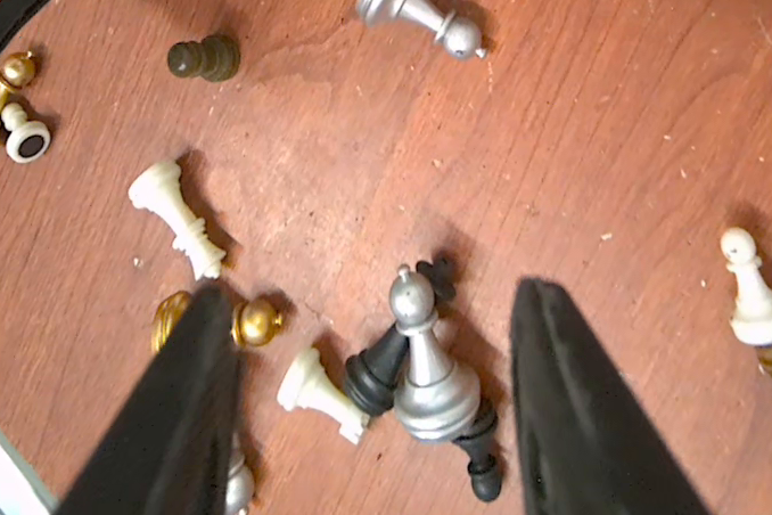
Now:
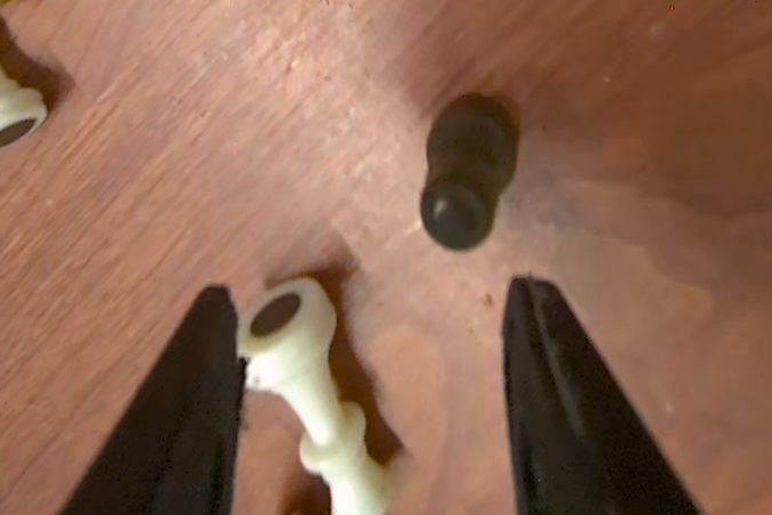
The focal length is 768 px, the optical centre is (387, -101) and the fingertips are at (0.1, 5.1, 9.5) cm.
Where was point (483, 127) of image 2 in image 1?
[214, 42]
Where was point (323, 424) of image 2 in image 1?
[180, 223]
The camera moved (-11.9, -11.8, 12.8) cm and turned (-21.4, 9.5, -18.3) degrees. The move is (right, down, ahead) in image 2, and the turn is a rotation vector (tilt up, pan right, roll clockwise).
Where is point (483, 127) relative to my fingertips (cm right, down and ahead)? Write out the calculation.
In image 1: (214, 42)
Lens distortion: small
With the camera's turn undone = (214, 42) rotated by (21.4, -9.5, 18.3) degrees = (79, -332)
Parallax in y = -332 − 127 = -459 px
Pixels from centre = -332 − (-101) = -231 px
Depth = (focal length × move down − pixels from centre × move ahead) / parallax = (768 × (-11.8) − (-231) × 12.8) / (-459) = (-9062.4 − (-2956.8)) / (-459) = -6105.6 / (-459) = 13.3 cm
Right of the camera ≈ 1.7 cm
Down from the camera ≈ 3.7 cm
From the fingertips = (right, down, depth) − fingertips = (1.7, 3.7, 13.3) − (0.1, 5.1, 9.5) = (1.6, -1.4, 3.8) cm
If I closed now, would that point be between the fingertips? no
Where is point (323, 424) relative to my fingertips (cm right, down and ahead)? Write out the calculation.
In image 1: (180, 223)
Lens distortion: small
With the camera's turn undone = (180, 223) rotated by (21.4, -9.5, 18.3) degrees = (7, -166)
Parallax in y = -166 − 424 = -590 px
Pixels from centre = -166 − (-101) = -65 px
Depth = (focal length × move down − pixels from centre × move ahead) / parallax = (768 × (-11.8) − (-65) × 12.8) / (-590) = (-9062.4 − (-832)) / (-590) = -8230.4 / (-590) = 13.9 cm
Right of the camera ≈ -1.1 cm
Down from the camera ≈ 8.9 cm
From the fingertips = (right, down, depth) − fingertips = (-1.1, 8.9, 13.9) − (0.1, 5.1, 9.5) = (-1.2, 3.8, 4.4) cm
If I closed now, would that point be between the fingertips? no
